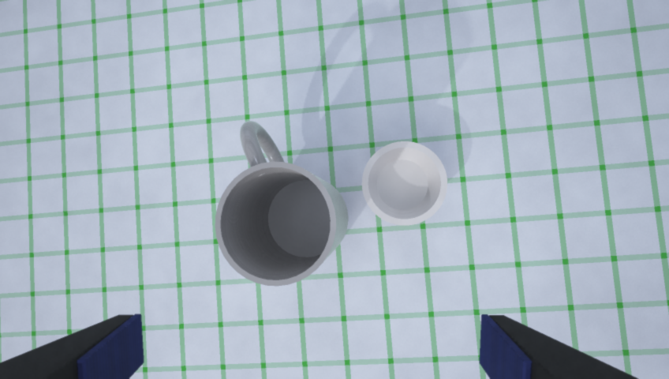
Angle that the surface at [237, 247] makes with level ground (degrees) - 90 degrees
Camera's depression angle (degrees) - 83 degrees
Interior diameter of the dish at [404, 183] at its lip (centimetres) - 5 cm
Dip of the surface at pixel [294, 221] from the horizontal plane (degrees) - 0 degrees
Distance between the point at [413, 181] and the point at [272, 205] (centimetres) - 11 cm
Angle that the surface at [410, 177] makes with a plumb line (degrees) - 90 degrees
